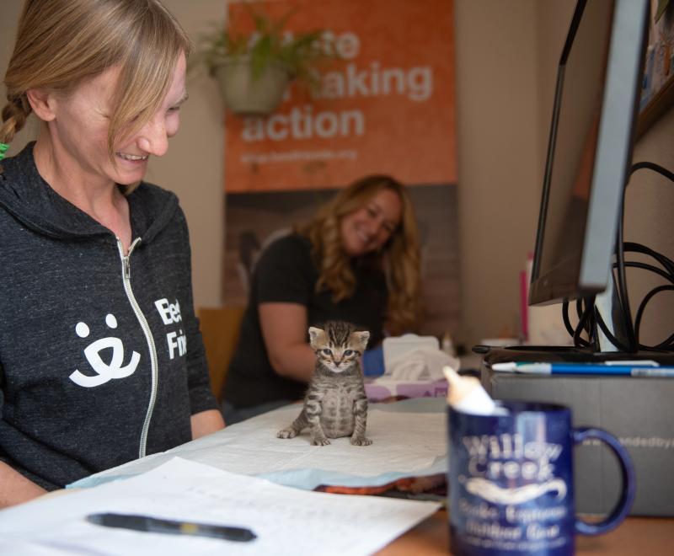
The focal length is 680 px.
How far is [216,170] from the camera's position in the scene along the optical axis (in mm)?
3348

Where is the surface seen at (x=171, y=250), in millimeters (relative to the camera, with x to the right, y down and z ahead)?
(-308, -51, 1268)

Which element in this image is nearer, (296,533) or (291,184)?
(296,533)

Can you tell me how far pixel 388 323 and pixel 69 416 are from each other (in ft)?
4.99

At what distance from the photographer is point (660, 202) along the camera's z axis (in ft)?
3.33

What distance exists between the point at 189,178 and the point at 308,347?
1649mm

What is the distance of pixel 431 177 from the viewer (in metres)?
3.04

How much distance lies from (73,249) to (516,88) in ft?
8.40

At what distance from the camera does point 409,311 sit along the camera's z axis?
245 cm

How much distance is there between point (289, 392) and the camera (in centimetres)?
217

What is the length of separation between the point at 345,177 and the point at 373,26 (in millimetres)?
701

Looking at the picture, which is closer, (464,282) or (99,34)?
(99,34)

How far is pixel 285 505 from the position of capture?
1.82 feet

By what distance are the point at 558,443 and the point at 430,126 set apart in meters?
2.75

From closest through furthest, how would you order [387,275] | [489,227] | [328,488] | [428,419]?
[328,488] → [428,419] → [387,275] → [489,227]

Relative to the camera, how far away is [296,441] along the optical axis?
2.60 feet

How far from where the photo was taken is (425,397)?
3.64ft

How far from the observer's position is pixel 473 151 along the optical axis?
3.13 m

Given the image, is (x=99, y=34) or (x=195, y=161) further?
(x=195, y=161)

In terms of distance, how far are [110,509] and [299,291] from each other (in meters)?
1.64

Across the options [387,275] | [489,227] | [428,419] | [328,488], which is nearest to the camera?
[328,488]

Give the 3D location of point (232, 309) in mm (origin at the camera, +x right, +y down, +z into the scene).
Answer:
(-425, 129, 2787)

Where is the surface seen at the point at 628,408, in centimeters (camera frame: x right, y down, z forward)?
(23, 10, 53)
